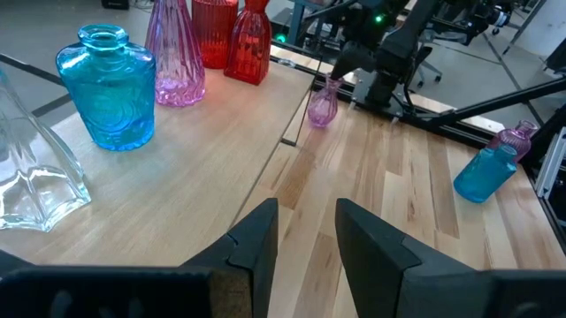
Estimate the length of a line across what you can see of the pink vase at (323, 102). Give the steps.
True size: about 9.7 cm
Edges: (316, 125), (332, 79)
Size in pixels = sqrt((332 - 316)^2 + (125 - 79)^2) = 49 px
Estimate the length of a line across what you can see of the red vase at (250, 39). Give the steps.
True size: about 4.8 cm
Edges: (232, 36), (269, 44)
Size in pixels = sqrt((269 - 232)^2 + (44 - 36)^2) = 38 px
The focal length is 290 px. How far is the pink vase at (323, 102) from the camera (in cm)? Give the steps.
Distance from the camera = focal length * true size / size in pixels = 290 * 9.7 / 49 = 57.4 cm
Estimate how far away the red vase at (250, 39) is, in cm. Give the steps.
Distance from the camera = focal length * true size / size in pixels = 290 * 4.8 / 38 = 36.6 cm
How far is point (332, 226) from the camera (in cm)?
42.9
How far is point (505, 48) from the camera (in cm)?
486.4
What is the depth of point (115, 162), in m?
0.250
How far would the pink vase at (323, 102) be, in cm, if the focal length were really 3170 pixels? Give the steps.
Distance from the camera = focal length * true size / size in pixels = 3170 * 9.7 / 49 = 627.5 cm
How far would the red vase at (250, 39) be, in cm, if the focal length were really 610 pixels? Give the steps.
Distance from the camera = focal length * true size / size in pixels = 610 * 4.8 / 38 = 77.1 cm
